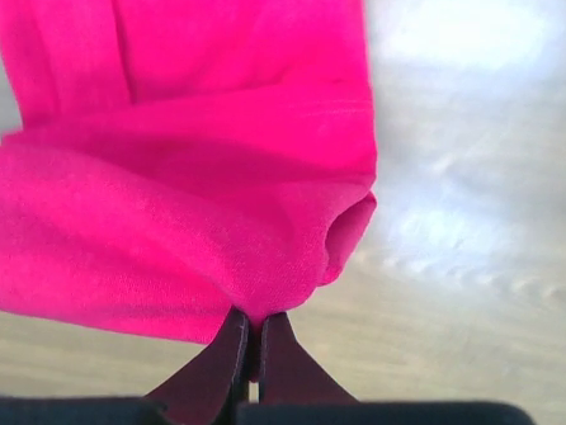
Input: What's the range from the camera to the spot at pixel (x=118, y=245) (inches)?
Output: Its depth is about 6.1 in.
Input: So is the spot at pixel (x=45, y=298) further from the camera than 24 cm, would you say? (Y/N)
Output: N.
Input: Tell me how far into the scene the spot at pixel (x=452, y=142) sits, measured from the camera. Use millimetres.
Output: 309 mm.
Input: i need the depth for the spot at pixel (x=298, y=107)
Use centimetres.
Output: 29.3 cm or so.
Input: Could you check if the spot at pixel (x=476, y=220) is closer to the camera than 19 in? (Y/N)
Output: Y.
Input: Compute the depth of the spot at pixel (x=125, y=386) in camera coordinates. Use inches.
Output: Depth: 15.3 in.
